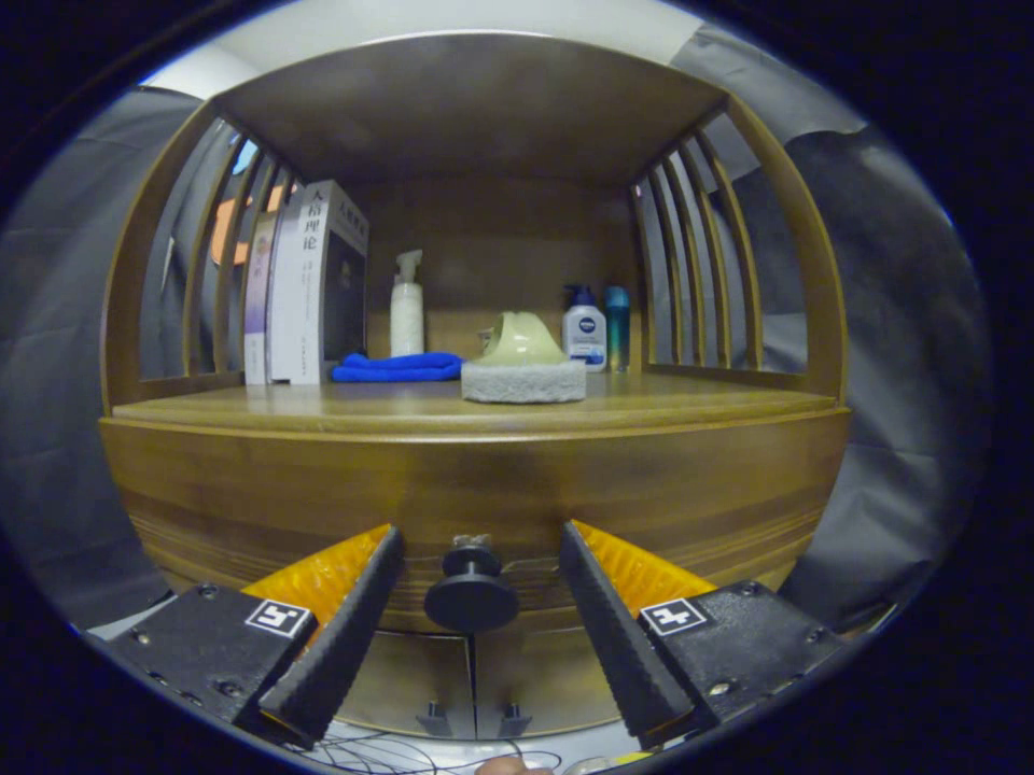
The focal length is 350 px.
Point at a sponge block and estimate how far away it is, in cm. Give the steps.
Position in the image: (543, 383)
Opposite edges: (461, 384), (586, 380)
Span in pixels = sqrt((586 - 461)^2 + (384 - 380)^2) = 125 px
Real span ≈ 6.5 cm
Distance = focal length * real span / span in pixels = 350 * 6.5 / 125 = 18.2 cm
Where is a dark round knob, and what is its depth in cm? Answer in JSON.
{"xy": [471, 599], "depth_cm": 10.2}
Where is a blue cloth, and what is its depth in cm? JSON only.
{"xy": [433, 367], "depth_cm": 34.1}
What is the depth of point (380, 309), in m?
0.47
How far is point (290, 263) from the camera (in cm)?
30.7
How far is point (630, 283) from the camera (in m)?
0.47
